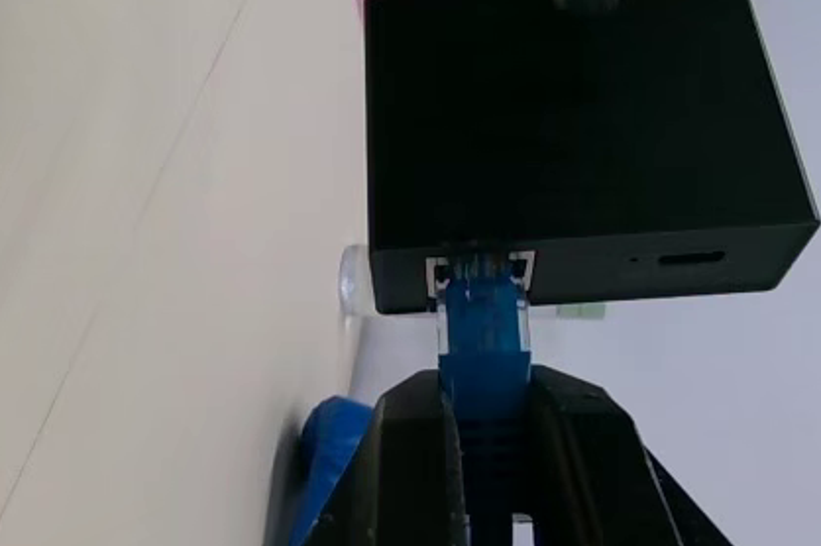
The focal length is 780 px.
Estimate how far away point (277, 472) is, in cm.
52.2
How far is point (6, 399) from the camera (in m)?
0.220
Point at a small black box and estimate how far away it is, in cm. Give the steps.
Pixel: (617, 146)
Edges: (368, 153), (787, 125)
Apparent size = √((787 − 368)² + (153 − 125)²) = 420 px
Physical size ≈ 5.6 cm
Distance from the camera = focal length × physical size / apparent size = 780 × 5.6 / 420 = 10.4 cm
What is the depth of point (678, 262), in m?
0.103
